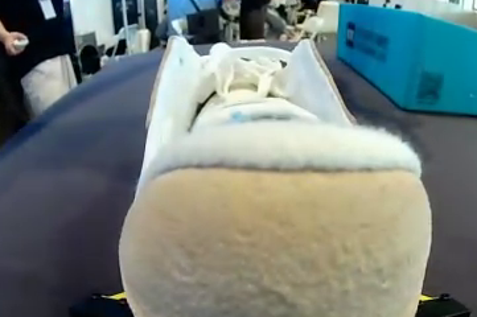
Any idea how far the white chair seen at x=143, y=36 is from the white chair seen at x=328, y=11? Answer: ~298.2 cm
